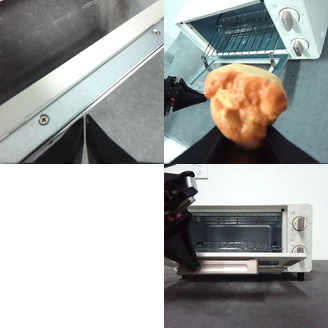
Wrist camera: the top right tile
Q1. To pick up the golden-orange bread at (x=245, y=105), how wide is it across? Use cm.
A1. 4.5 centimeters

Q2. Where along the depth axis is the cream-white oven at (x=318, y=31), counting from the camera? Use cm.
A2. 31.2 centimeters

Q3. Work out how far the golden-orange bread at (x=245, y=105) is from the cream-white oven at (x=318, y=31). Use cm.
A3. 29.6 centimeters

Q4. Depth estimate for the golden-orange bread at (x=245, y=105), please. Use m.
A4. 0.082 meters

